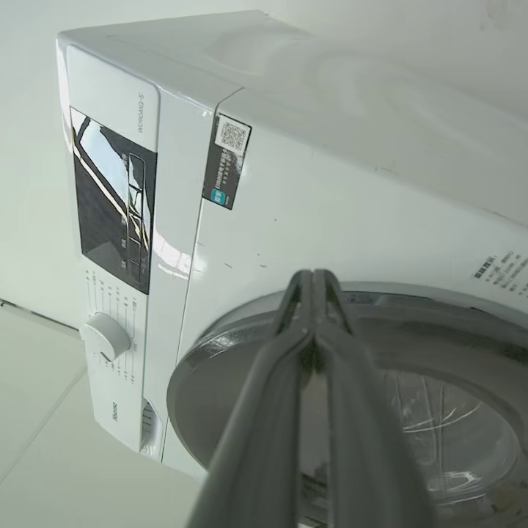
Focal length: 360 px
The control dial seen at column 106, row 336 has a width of 0.053 metres.
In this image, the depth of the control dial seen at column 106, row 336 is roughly 0.395 metres.
